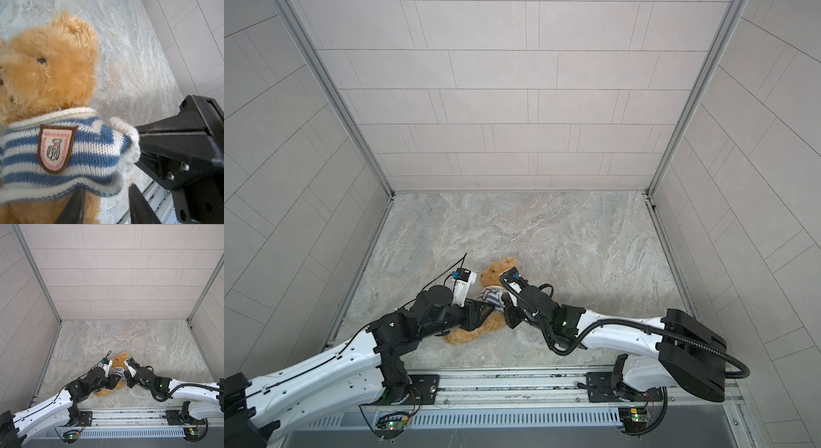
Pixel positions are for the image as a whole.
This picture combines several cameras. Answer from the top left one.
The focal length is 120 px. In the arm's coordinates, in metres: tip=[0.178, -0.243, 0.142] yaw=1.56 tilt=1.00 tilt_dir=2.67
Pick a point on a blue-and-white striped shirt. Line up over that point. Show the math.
Blue-and-white striped shirt: at (88, 151)
Where the gripper would land: (105, 191)
Error right in the image ~ -0.017 m
Error up in the image ~ 0.026 m
Image right, in the arm's axes = (cos(yaw), sin(yaw)) = (cos(1.56), sin(1.56)) = (0.011, 1.000)
Image up, in the arm's axes = (-sin(yaw), cos(yaw)) = (-1.000, 0.011)
Move = error right * image right + error up * image up = -0.017 * (0.011, 1.000) + 0.026 * (-1.000, 0.011) = (-0.026, -0.017) m
Goal = tip + move = (0.178, -0.243) + (-0.026, -0.017) = (0.152, -0.260) m
Distance to move = sqrt((-0.026)**2 + (-0.017)**2) = 0.031 m
Already lined up (within 0.02 m)? 0.031 >= 0.02, so no
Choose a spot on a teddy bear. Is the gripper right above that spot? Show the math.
Teddy bear: at (42, 77)
Where the gripper would land: (105, 191)
Error right in the image ~ -0.055 m
Error up in the image ~ 0.085 m
Image right, in the arm's axes = (cos(yaw), sin(yaw)) = (cos(1.56), sin(1.56)) = (0.011, 1.000)
Image up, in the arm's axes = (-sin(yaw), cos(yaw)) = (-1.000, 0.011)
Move = error right * image right + error up * image up = -0.055 * (0.011, 1.000) + 0.085 * (-1.000, 0.011) = (-0.086, -0.054) m
Goal = tip + move = (0.178, -0.243) + (-0.086, -0.054) = (0.092, -0.297) m
Distance to move = sqrt((-0.086)**2 + (-0.054)**2) = 0.102 m
Lined up (within 0.02 m)? 0.102 >= 0.02, so no
